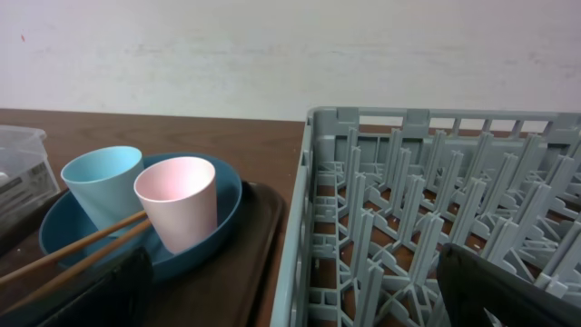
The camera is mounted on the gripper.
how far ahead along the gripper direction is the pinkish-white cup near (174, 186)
8.0 in
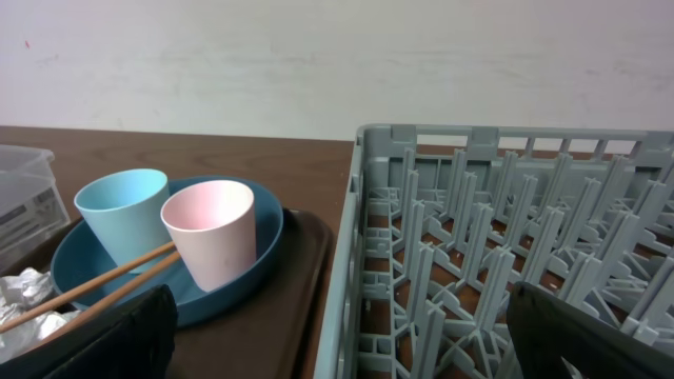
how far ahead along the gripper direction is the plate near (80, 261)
7.0 in
